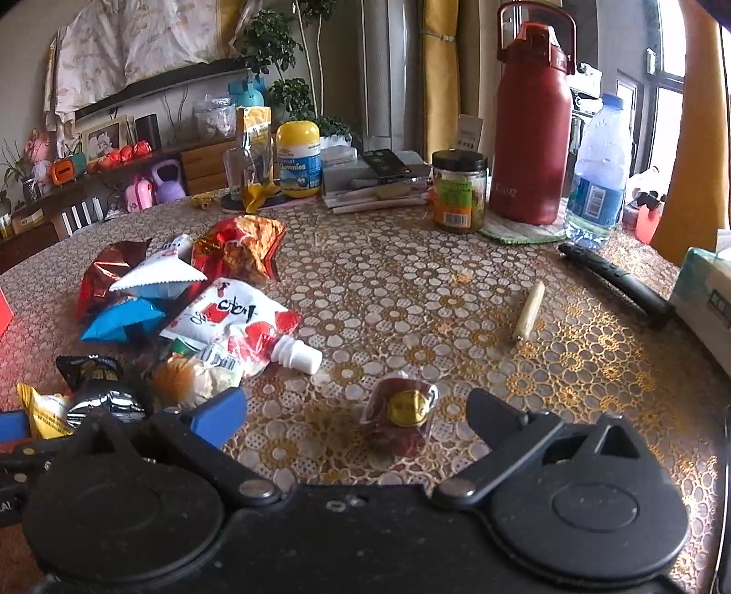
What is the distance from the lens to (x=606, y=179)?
0.921 feet

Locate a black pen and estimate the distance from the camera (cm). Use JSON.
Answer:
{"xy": [617, 283], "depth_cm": 25.3}

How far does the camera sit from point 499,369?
19.9cm

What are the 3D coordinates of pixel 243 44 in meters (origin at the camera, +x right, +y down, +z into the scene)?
(-0.543, -1.255, 1.168)

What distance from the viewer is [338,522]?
0.162 feet

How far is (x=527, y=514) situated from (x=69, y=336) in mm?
361

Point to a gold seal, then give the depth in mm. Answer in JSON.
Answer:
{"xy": [402, 416], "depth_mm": 146}

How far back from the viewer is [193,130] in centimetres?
149.1

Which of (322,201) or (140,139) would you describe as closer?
(322,201)

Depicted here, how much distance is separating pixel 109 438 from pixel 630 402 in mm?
260

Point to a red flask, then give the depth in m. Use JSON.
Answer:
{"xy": [532, 137], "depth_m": 0.323}

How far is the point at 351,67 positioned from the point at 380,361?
170.7 cm

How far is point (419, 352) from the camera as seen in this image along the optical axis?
0.710ft

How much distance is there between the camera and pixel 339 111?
1512 mm

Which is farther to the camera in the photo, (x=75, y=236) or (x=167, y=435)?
(x=75, y=236)

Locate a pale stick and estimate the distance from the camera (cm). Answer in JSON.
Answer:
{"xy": [530, 311], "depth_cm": 22.7}

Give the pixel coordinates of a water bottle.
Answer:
(599, 169)

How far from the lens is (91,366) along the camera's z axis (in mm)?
157

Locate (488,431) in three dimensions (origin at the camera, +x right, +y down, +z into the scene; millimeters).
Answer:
(42, 39, 101)

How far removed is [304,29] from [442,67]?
2.244ft

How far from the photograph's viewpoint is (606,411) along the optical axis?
161 mm

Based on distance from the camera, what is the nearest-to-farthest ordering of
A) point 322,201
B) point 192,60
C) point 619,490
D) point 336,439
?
point 619,490 → point 336,439 → point 322,201 → point 192,60

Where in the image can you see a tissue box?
(708, 297)
